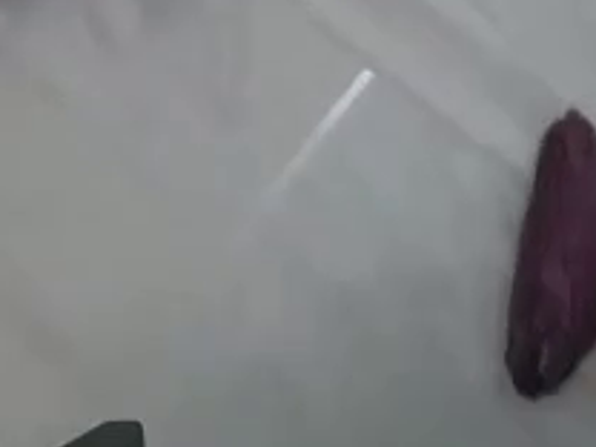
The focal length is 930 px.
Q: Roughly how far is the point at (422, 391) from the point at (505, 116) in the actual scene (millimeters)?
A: 63 mm
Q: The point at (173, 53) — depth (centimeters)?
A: 21.5 cm
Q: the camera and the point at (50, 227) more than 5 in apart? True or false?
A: true
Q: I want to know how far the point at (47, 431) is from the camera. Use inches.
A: 8.2 in
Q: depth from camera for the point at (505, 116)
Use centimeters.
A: 20.7 cm
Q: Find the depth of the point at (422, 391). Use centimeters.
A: 20.1 cm
